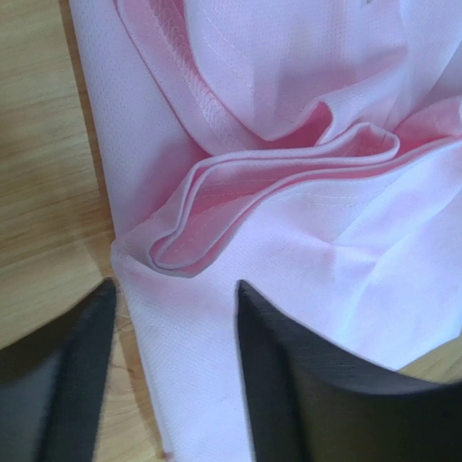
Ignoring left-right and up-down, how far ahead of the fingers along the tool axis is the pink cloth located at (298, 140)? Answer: 68mm
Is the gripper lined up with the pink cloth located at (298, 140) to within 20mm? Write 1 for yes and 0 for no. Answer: 0
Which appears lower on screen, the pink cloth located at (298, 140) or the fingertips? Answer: the fingertips
